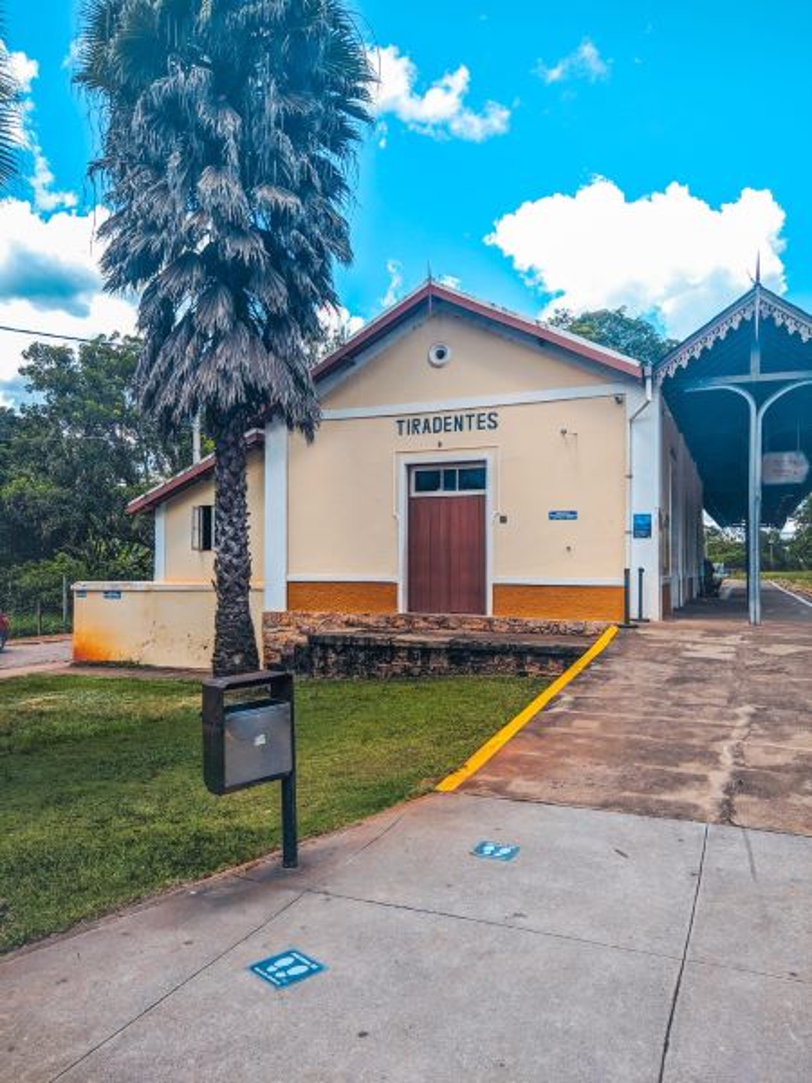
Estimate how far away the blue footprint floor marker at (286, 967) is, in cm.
302.0
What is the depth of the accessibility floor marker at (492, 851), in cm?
416.8
